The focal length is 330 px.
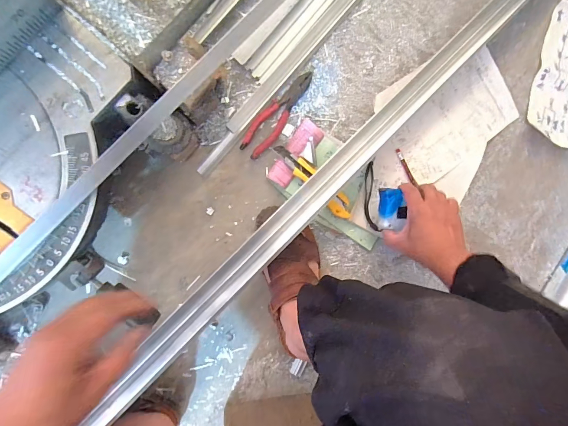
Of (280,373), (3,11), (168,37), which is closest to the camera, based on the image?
(3,11)

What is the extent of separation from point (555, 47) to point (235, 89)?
25.01 inches

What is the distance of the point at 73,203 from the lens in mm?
394

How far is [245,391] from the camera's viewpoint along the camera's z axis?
57.7 centimetres

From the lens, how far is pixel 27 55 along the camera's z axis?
0.38 m

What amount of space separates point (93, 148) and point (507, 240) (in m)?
0.73

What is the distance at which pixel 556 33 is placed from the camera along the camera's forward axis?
0.64m

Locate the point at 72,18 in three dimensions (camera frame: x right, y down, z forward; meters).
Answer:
(-0.254, -0.232, 0.390)

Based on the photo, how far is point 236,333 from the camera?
0.57 metres

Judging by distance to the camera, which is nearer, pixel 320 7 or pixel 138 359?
pixel 138 359

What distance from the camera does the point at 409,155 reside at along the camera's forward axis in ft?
1.92

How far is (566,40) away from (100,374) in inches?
36.50

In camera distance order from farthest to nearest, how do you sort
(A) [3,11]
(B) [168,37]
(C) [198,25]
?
(C) [198,25], (B) [168,37], (A) [3,11]

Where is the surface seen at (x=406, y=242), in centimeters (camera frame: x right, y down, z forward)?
(18.6, 4.5, 49.2)

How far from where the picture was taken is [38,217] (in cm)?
38.8

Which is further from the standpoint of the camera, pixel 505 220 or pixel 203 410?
pixel 505 220

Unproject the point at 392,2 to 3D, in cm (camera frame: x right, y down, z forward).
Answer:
(19.6, -37.9, 58.7)

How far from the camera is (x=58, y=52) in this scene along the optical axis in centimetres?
38.8

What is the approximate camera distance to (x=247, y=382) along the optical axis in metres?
0.58

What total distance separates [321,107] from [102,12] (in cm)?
34.6

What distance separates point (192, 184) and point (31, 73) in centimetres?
24.8

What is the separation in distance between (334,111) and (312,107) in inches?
1.56

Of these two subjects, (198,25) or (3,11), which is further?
(198,25)
